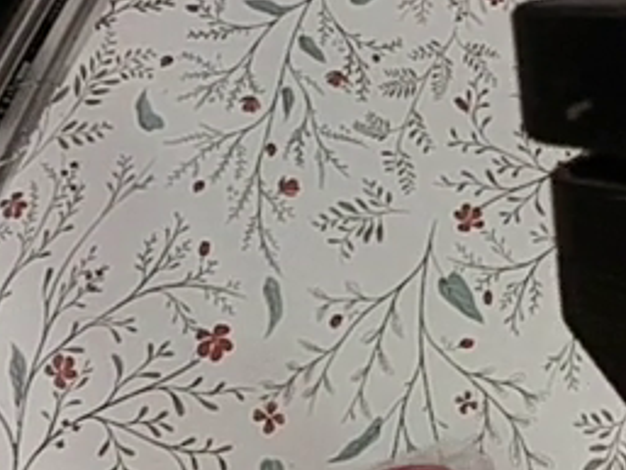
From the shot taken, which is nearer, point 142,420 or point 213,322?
point 142,420

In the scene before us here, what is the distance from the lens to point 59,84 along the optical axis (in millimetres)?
459

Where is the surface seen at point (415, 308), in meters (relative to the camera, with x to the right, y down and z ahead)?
(0.055, 0.039, 0.440)

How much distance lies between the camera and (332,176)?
466 millimetres

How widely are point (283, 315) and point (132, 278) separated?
80 millimetres

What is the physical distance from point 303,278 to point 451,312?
8.3 centimetres

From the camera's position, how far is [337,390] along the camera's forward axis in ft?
1.351

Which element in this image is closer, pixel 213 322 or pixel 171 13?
pixel 213 322

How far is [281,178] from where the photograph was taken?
459 mm

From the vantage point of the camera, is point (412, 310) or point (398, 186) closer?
point (412, 310)

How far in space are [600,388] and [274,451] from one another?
18.7 cm

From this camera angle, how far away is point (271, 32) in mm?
503

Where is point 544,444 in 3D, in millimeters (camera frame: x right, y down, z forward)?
(121, 112, 418)

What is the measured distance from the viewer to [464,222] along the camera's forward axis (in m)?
0.470

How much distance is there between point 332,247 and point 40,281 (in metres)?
0.155

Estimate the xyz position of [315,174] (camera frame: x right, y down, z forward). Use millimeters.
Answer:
(1, -34, 465)

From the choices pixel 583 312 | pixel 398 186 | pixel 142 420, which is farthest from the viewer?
pixel 398 186

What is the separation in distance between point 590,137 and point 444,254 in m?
0.388

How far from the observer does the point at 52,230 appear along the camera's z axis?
42.1 cm

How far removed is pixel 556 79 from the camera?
2.88 inches

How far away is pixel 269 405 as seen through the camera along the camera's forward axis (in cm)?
40.2

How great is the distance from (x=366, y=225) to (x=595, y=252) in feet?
1.230

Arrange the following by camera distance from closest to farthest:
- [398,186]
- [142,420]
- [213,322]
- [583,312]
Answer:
[583,312]
[142,420]
[213,322]
[398,186]
